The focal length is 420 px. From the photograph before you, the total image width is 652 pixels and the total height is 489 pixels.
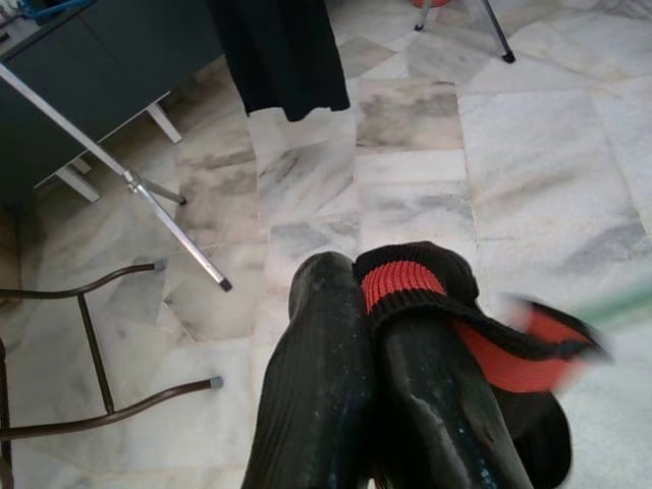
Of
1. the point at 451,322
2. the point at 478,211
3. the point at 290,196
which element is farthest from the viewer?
the point at 290,196

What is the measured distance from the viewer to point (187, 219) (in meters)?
1.352

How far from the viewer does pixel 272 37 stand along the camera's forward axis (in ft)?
3.134

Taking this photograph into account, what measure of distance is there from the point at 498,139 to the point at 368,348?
45.28 inches

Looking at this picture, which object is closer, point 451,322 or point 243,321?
point 451,322

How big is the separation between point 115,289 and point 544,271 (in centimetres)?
119.7

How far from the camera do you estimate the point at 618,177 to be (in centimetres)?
91.7

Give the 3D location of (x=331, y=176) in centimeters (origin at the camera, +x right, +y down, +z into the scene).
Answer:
(0.6, -19.4, 122.1)

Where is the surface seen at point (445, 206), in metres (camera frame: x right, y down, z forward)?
(0.289, -0.090, 1.024)

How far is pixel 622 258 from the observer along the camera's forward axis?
82.5 centimetres

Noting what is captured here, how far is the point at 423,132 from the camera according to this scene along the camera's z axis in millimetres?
1186

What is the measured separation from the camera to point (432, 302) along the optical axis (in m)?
0.068

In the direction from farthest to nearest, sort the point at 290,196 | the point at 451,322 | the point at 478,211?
the point at 290,196
the point at 478,211
the point at 451,322

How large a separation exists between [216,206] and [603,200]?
1.065 m

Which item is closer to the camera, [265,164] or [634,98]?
[634,98]

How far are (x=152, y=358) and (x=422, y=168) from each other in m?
0.879

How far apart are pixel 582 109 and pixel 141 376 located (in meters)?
1.326

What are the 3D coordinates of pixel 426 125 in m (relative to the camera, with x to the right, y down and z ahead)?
(0.282, -0.340, 1.198)

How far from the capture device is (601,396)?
706mm

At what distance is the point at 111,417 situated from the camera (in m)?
0.842

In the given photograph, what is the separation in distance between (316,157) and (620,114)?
31.92 inches

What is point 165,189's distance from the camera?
1.238m

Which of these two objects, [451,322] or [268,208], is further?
[268,208]
